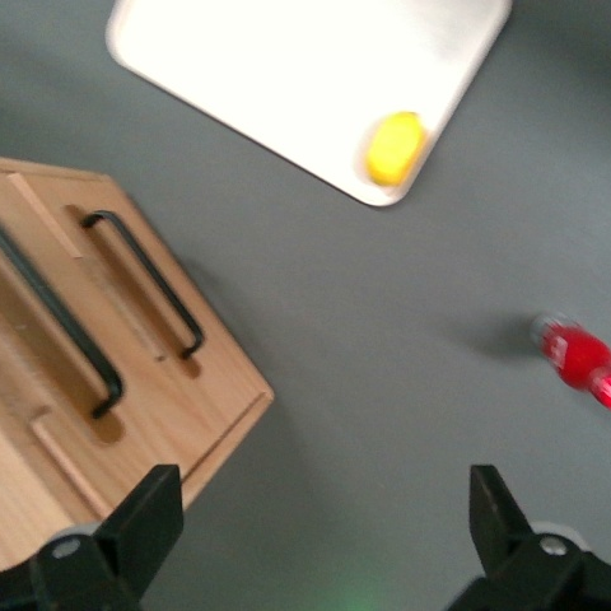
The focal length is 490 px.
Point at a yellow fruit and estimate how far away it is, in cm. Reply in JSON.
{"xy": [396, 147], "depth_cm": 51.0}
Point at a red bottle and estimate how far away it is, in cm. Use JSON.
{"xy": [586, 360], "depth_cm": 44.1}
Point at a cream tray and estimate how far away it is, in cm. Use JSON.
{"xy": [255, 77], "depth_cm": 55.5}
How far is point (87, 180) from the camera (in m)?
0.552
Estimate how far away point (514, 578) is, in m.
0.084
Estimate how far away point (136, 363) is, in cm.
42.4
